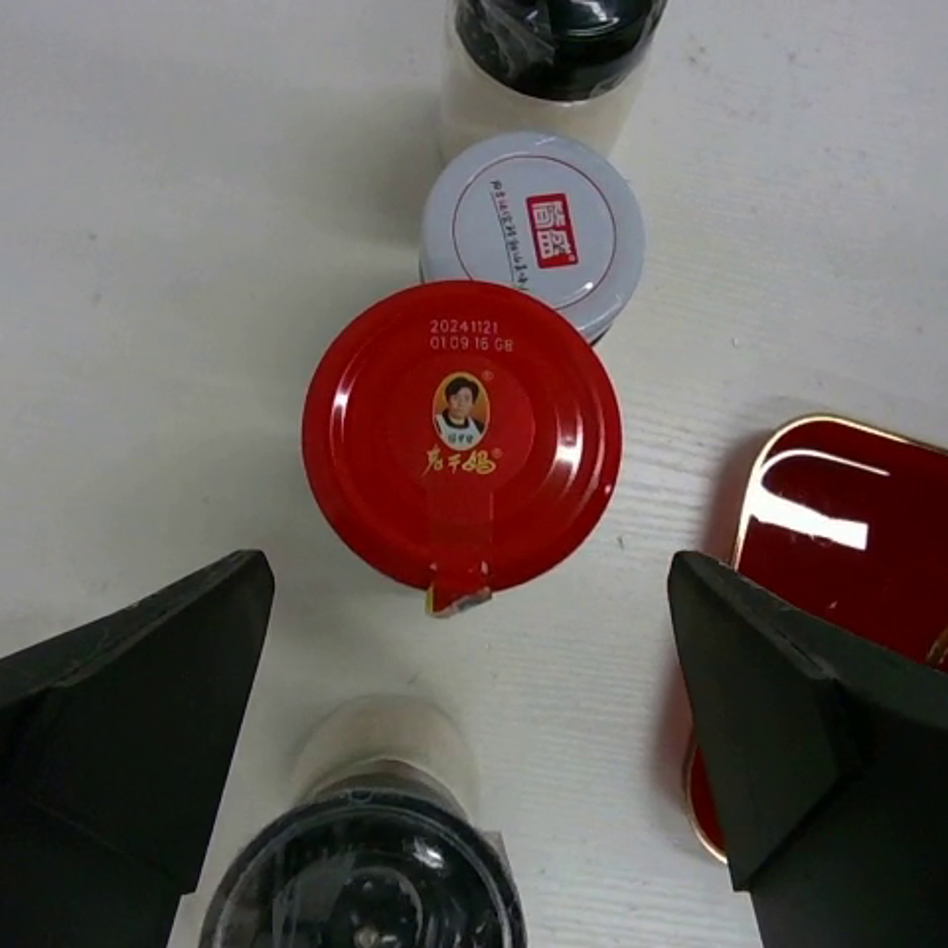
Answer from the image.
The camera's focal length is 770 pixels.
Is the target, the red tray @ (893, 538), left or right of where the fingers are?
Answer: Right, no doubt.
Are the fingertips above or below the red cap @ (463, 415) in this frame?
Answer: The fingertips appear below the red cap @ (463, 415) in the frame.
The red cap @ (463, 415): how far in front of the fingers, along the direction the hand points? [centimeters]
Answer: It's 2.7 centimeters.
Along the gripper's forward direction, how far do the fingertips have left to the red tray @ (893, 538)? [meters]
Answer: The red tray @ (893, 538): 0.095 meters.
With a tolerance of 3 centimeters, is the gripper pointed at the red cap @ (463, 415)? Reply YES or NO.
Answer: YES.
